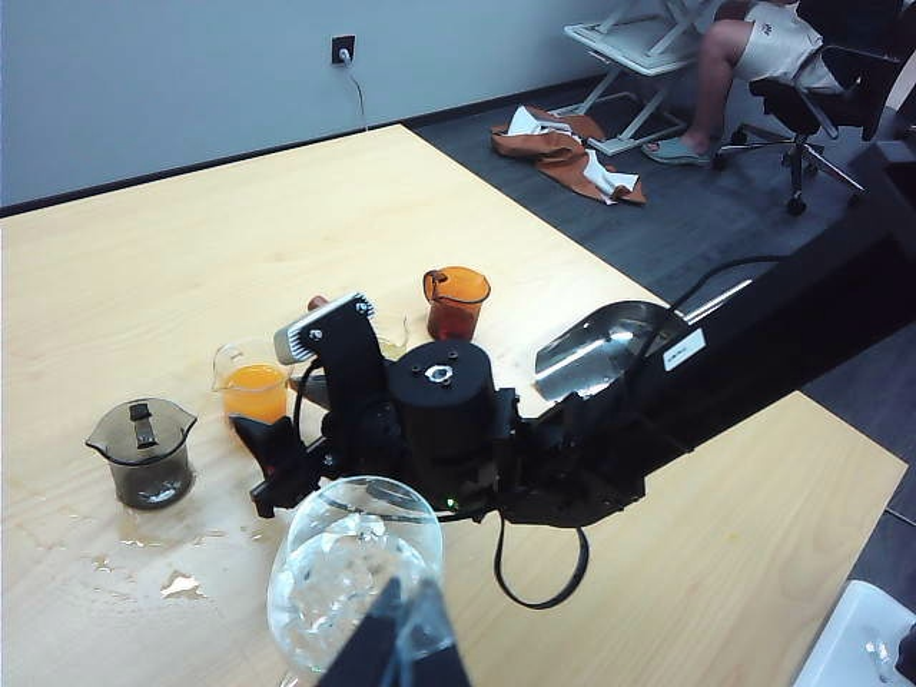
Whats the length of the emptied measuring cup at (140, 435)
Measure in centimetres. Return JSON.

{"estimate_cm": 7.7}

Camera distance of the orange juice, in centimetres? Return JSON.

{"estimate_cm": 53.7}

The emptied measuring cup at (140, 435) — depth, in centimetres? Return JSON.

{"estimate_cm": 47.6}

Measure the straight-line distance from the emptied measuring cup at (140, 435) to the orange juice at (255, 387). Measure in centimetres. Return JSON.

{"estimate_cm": 9.3}

